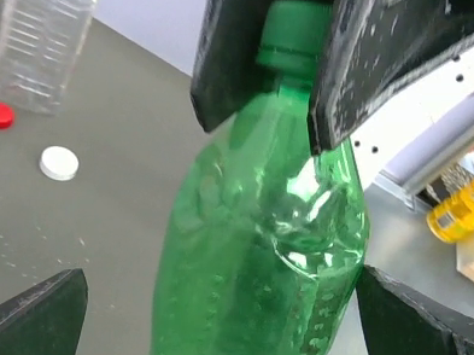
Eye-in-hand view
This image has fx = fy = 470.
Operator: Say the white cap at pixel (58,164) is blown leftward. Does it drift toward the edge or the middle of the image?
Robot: the edge
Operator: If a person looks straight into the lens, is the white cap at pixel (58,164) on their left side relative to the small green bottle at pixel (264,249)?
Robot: no
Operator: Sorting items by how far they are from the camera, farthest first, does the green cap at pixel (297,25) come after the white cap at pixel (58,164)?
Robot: yes
